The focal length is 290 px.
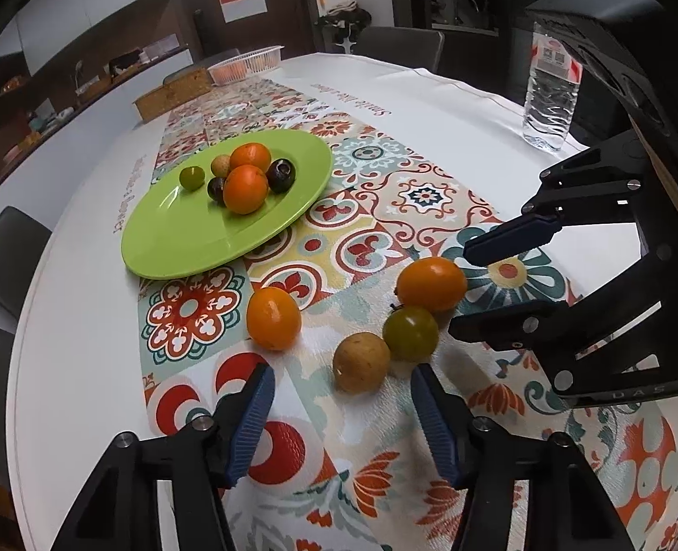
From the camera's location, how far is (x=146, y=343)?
0.553 feet

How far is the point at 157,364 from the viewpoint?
157mm

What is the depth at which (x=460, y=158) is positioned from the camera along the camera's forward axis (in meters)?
0.26

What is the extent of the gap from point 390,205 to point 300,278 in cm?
9.3

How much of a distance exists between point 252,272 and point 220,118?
0.43 m

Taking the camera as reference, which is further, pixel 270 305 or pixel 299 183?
pixel 299 183

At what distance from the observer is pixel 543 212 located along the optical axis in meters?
0.12

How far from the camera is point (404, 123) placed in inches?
12.50

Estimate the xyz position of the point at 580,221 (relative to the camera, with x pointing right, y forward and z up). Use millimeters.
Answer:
(117, 101, 29)

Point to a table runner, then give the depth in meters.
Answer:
(383, 203), 0.220 meters

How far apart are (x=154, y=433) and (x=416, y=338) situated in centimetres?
16.2

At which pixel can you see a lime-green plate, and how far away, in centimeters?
(178, 254), 20.3 centimeters

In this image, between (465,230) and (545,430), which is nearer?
(545,430)

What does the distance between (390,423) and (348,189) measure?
0.606ft

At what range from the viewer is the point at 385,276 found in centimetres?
17.5

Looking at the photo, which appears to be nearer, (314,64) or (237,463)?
(237,463)

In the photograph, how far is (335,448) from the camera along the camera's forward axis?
0.12m

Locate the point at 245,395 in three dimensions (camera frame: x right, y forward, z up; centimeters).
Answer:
(-3.3, 9.1, -4.2)

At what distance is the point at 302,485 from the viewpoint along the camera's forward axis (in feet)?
0.35
